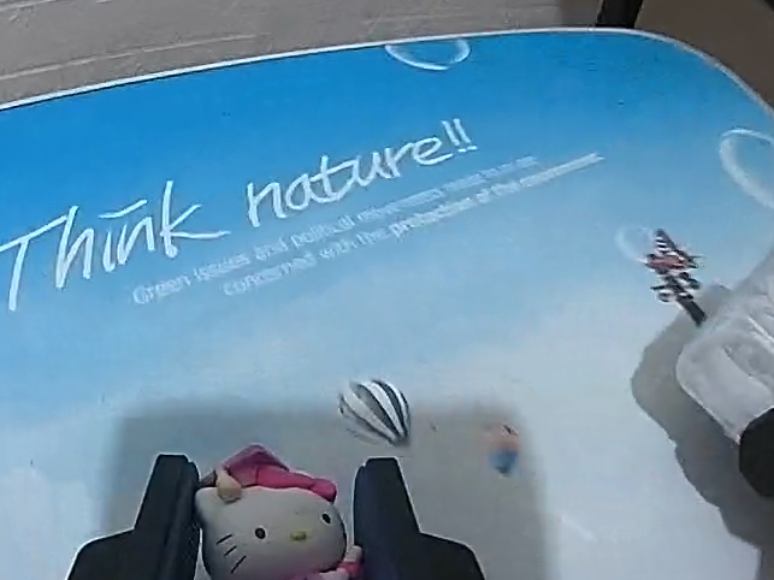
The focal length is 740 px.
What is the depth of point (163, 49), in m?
0.705
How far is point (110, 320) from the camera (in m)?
0.181
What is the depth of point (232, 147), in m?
0.227
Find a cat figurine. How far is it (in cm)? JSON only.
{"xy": [276, 546], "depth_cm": 10.8}
